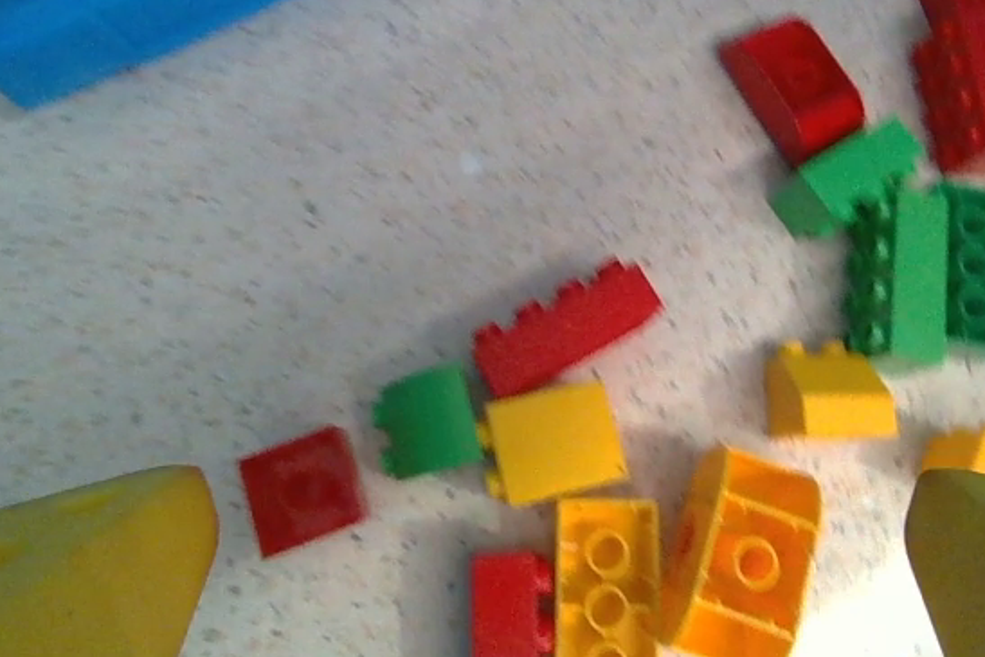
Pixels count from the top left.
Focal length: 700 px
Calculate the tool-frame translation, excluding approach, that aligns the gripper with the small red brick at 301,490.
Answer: 7.9 cm left, then 9.3 cm down
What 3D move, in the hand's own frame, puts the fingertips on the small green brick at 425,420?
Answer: 4.1 cm left, then 7.6 cm down, then 10.4 cm forward
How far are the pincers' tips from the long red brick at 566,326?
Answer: 13.8 cm
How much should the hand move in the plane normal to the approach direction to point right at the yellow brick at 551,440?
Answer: 0.2 cm left, then 7.9 cm down
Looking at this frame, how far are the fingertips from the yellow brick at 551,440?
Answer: 12.7 cm
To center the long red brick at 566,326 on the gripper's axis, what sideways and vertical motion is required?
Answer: 0.3 cm right, then 5.5 cm down
